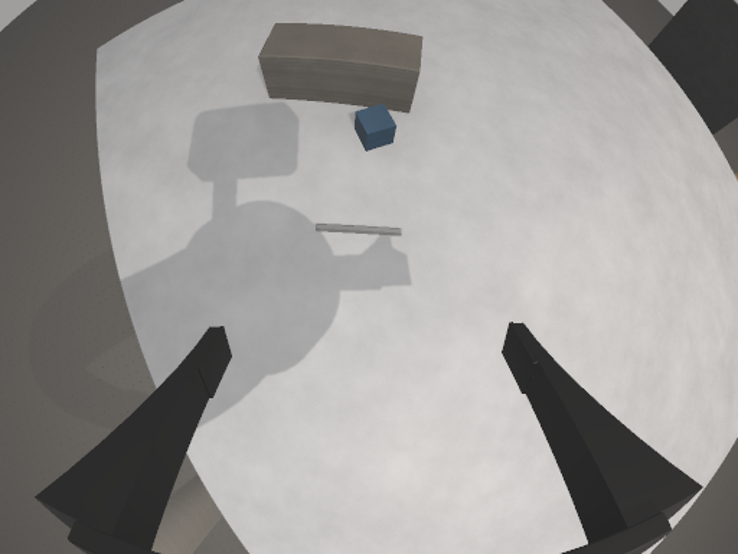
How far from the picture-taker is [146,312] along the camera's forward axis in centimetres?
26.0

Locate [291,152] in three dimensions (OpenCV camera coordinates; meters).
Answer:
(-0.072, -0.116, 0.299)

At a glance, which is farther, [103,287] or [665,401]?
[103,287]

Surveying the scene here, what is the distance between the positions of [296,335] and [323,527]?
0.168 metres

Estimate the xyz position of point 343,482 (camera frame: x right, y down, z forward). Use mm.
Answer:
(-20, 167, 242)

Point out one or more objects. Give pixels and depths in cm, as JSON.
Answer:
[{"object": "block", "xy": [342, 65], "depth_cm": 25.9}, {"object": "cube", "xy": [375, 127], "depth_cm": 27.7}]

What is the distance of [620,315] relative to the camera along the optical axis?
0.285 meters

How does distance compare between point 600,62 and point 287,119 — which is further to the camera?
point 600,62

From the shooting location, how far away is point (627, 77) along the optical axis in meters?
0.370

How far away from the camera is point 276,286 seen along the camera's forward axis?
272 mm

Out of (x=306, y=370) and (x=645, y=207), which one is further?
(x=645, y=207)

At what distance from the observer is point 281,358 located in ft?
0.854

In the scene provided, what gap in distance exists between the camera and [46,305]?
952 mm

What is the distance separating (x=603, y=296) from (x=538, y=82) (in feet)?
0.880

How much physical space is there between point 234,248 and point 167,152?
140 millimetres

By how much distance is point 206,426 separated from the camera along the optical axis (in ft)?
0.801

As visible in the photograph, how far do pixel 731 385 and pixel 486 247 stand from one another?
465 millimetres

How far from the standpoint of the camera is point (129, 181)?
11.22 inches
